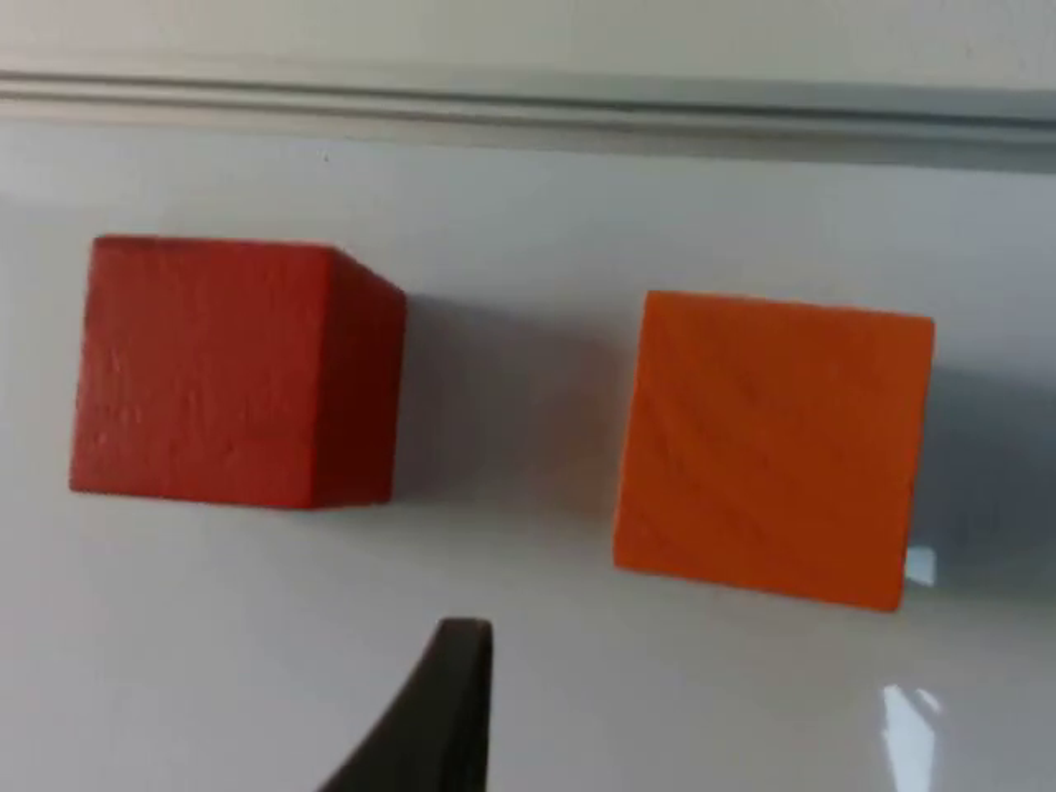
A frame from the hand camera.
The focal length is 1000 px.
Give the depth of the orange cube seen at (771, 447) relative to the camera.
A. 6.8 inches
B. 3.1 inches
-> A. 6.8 inches
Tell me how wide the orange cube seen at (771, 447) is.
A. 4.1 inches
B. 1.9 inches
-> B. 1.9 inches
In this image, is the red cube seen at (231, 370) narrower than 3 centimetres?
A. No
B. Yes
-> A. No
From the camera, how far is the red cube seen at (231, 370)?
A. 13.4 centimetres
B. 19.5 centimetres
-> B. 19.5 centimetres
